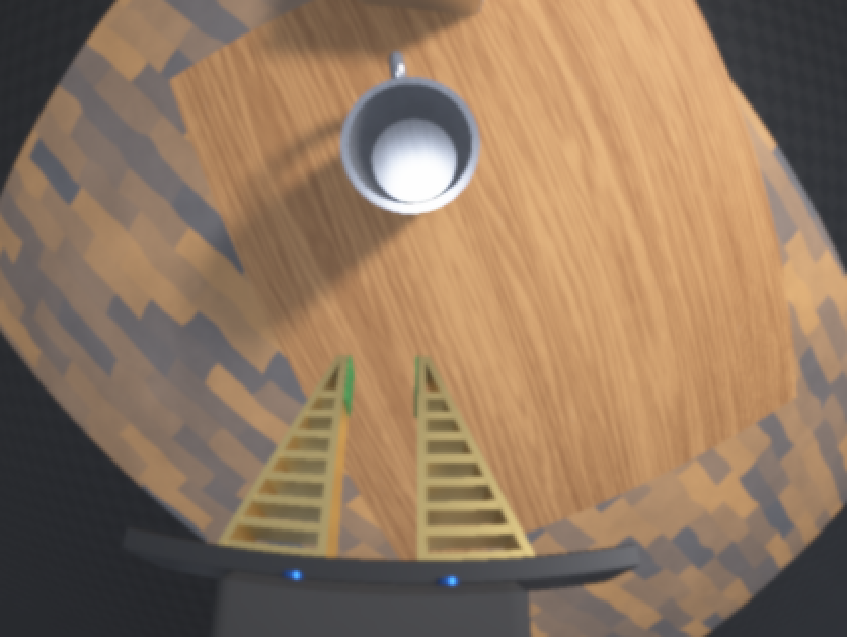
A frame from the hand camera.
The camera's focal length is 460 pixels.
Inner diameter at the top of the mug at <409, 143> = 7 cm
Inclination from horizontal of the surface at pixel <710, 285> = 0 deg
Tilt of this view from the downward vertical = 14 deg
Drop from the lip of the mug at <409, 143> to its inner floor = 8 cm
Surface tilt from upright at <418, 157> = 90 deg
